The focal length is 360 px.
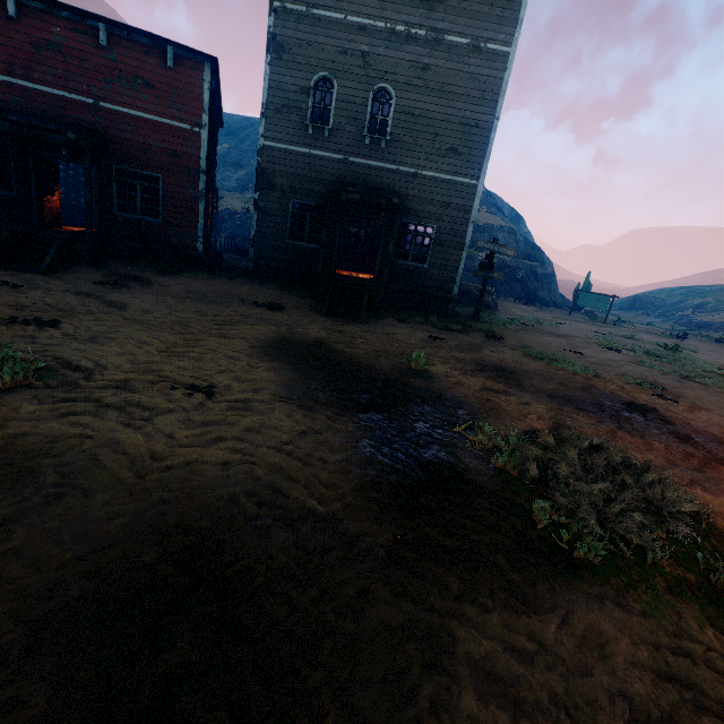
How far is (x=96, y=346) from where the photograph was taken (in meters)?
5.14

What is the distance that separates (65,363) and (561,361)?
10.5 metres

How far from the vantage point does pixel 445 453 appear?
12.8 ft

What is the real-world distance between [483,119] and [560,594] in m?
14.3

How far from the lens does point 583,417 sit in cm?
605

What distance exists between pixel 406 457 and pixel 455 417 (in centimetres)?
153

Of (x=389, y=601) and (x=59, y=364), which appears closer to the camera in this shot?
(x=389, y=601)

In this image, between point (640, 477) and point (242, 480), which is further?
point (640, 477)

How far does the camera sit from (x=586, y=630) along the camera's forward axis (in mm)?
2182

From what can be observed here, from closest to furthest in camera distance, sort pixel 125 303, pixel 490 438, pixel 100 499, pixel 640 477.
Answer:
pixel 100 499
pixel 640 477
pixel 490 438
pixel 125 303

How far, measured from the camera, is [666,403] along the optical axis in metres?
7.98

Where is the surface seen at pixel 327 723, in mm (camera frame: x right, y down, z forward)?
(-148, 1555, 1558)

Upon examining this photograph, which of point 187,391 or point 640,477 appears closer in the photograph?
point 640,477

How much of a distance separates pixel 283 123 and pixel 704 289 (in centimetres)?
6765

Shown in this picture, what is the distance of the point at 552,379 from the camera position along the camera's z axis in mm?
8273

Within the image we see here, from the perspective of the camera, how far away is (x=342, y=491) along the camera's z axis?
2.94 m

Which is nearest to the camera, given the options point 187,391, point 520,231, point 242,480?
point 242,480

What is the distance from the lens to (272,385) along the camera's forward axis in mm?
4918

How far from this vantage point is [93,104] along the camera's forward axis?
36.8 feet

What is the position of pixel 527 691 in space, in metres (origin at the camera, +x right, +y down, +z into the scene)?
(0.82, 1.63, 1.79)

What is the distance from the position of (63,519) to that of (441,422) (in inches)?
149

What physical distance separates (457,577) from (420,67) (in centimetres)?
1485

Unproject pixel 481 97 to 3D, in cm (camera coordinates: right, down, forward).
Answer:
(403, -892, 1222)
